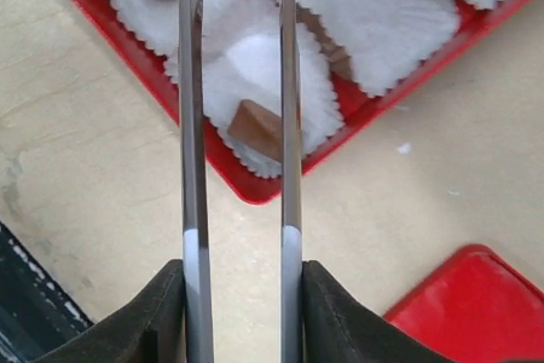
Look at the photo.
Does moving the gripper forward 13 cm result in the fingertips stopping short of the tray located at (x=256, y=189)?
nope

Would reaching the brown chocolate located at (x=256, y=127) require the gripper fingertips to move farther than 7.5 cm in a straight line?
yep

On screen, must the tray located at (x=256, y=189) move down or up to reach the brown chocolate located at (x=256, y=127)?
up

